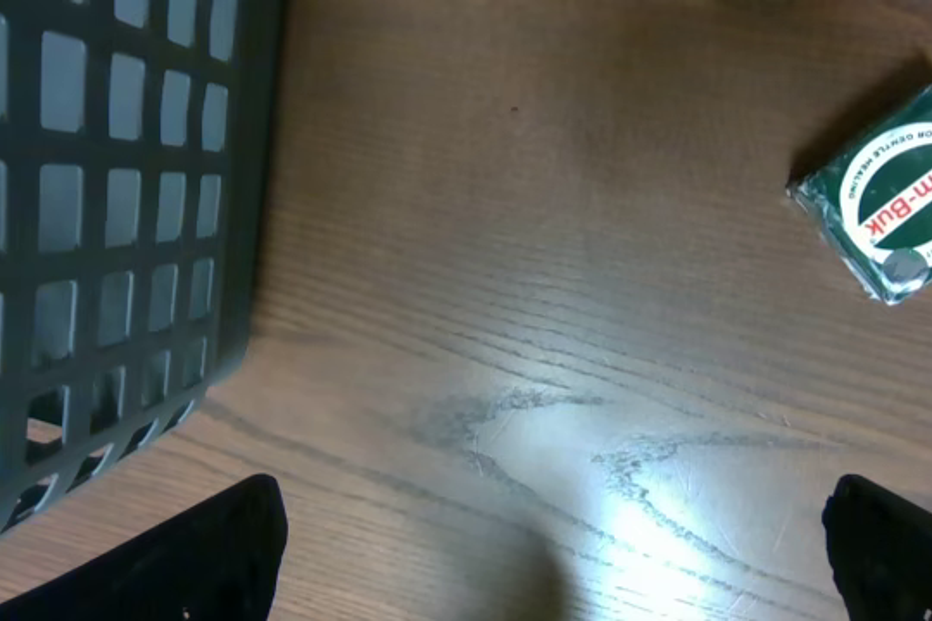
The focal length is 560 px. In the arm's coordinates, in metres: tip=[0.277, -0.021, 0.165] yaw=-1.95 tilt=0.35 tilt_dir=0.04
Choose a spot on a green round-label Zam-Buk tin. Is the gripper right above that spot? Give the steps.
Green round-label Zam-Buk tin: at (919, 192)
Spot straight below the gripper: (601, 331)
Error right in the picture: about 0.123 m
Error up in the picture: about 0.064 m
Picture right, in the arm's axes = (cos(yaw), sin(yaw)) = (cos(-1.95), sin(-1.95)) = (-0.370, -0.929)
Picture up, in the arm's axes = (-sin(yaw), cos(yaw)) = (0.929, -0.370)
Move = error right * picture right + error up * picture up = 0.123 * (-0.370, -0.929) + 0.064 * (0.929, -0.370) = (0.014, -0.138) m
Goal = tip + move = (0.277, -0.021) + (0.014, -0.138) = (0.291, -0.159) m
Distance to move = sqrt(0.014^2 + (-0.138)^2) = 0.139 m
Lined up (within 0.02 m)? 0.139 >= 0.02, so no
